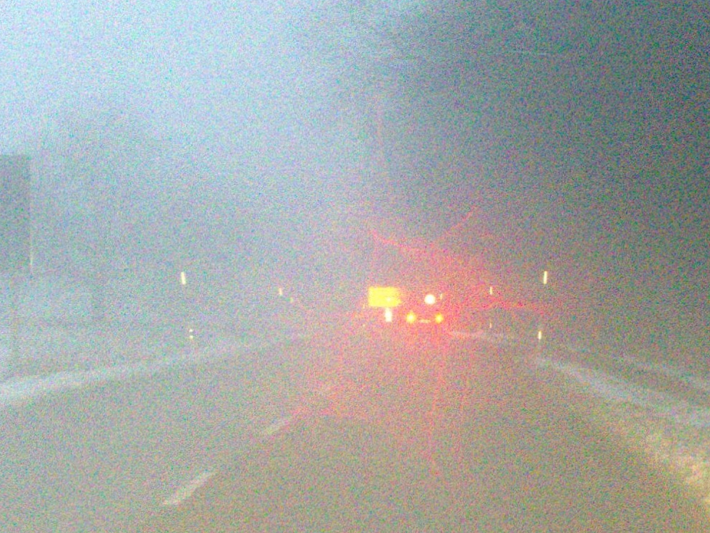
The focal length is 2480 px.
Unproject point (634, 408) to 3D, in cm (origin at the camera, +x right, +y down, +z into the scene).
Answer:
(329, 167, 2918)

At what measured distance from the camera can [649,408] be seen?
30.1m

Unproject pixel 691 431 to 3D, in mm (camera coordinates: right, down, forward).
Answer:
(3337, 1631, 24544)

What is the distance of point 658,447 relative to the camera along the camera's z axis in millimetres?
23902

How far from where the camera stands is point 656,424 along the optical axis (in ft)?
83.9

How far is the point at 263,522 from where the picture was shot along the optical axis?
1505cm

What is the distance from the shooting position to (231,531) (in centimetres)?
1479

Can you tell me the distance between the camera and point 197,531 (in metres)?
14.5

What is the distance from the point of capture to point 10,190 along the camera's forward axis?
41.6 metres

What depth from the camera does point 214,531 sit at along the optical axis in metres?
14.7

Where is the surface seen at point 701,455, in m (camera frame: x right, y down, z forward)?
(2.93, 1.58, 20.91)

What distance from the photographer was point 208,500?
16.5m
